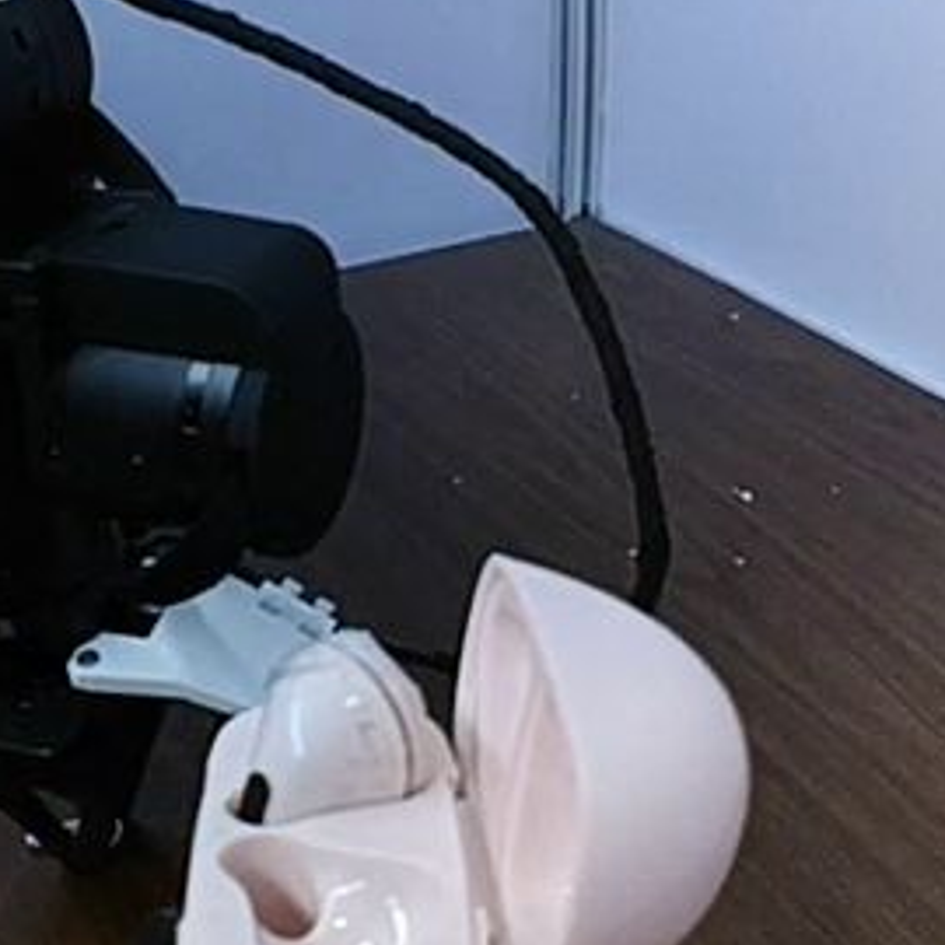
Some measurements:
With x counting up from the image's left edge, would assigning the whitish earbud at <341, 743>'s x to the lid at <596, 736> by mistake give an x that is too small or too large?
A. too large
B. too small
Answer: B
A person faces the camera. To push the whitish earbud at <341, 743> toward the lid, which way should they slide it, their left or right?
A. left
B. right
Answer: A
